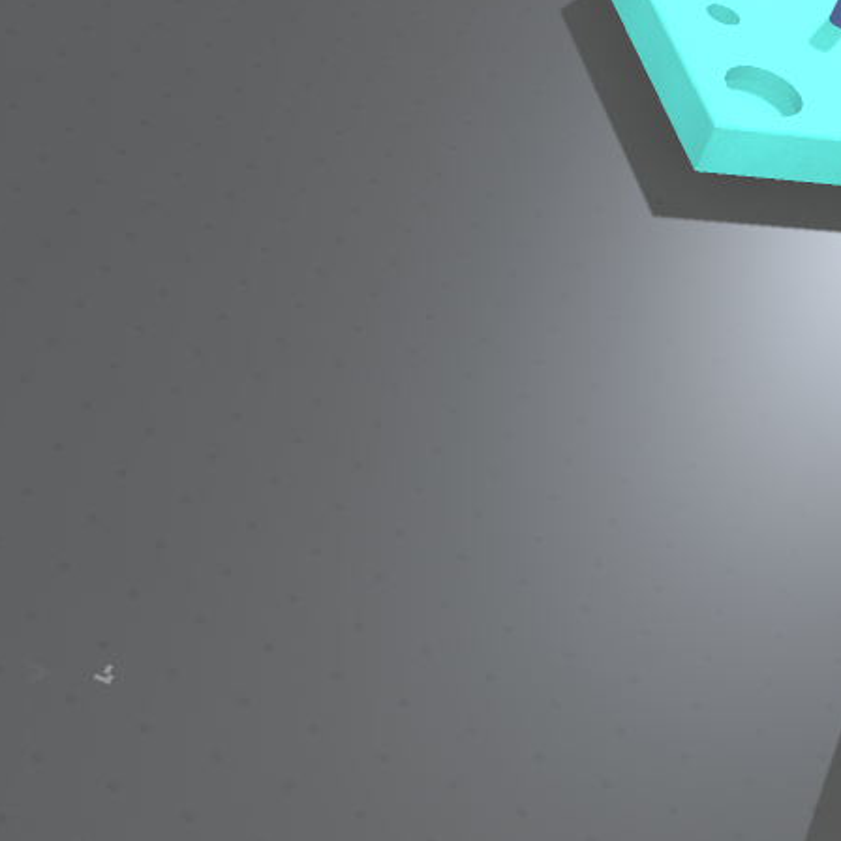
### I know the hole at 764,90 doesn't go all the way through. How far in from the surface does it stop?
0.3 cm

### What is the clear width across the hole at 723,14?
0.7 cm

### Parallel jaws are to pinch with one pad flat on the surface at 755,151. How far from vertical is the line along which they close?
90°

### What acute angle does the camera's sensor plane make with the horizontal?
48°

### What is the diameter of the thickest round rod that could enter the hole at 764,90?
1.6 cm

